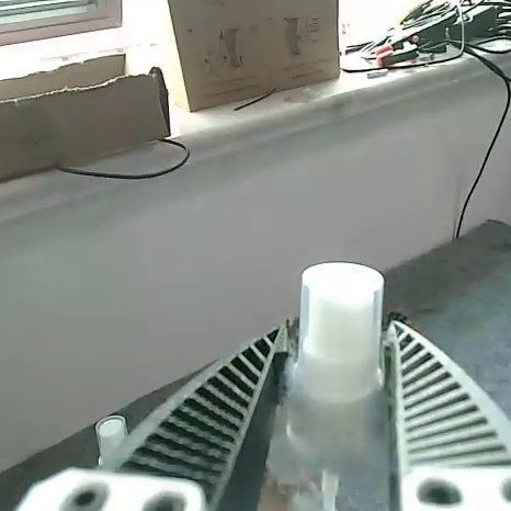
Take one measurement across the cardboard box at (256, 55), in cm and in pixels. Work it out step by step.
Physical span: about 18.8 cm
Opposite edges: (163, 55), (338, 55)
Apparent span = 338 - 163 = 175 px
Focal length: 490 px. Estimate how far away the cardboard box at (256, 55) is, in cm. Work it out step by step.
Distance from the camera = focal length * physical span / apparent span = 490 * 18.8 / 175 = 52.6 cm
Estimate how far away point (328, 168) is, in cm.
56.3
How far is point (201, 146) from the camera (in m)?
0.441
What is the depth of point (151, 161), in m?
0.401
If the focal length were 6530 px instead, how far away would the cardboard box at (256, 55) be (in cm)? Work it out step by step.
Distance from the camera = focal length * physical span / apparent span = 6530 * 18.8 / 175 = 701.5 cm
